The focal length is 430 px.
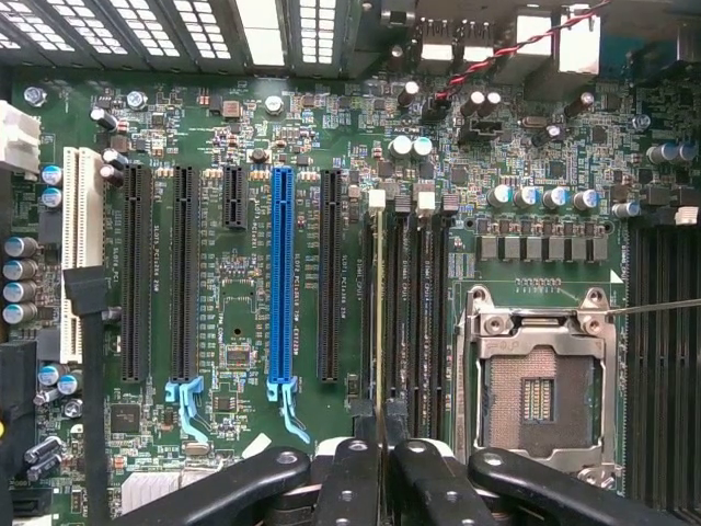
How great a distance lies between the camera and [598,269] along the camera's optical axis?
199mm

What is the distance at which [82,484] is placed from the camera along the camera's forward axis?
0.183 meters

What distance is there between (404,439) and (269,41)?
0.483 ft

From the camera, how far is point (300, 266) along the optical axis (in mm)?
189

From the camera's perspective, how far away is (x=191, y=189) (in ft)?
0.585

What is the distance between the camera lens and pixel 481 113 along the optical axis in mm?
192

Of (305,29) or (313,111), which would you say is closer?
(305,29)

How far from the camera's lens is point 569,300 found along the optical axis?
0.198 metres

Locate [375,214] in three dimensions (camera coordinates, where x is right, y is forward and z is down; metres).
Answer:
(0.011, 0.181, -0.023)

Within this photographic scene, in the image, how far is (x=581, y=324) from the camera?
0.193 m

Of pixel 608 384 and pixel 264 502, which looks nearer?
pixel 264 502

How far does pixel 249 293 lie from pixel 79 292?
0.210ft

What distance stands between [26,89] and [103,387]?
0.423 feet

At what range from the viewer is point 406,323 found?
0.623ft

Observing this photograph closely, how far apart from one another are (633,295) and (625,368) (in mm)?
35

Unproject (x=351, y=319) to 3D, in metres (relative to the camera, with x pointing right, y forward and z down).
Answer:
(0.001, 0.190, 0.022)

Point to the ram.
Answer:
[380, 330]

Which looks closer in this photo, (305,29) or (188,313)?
(305,29)
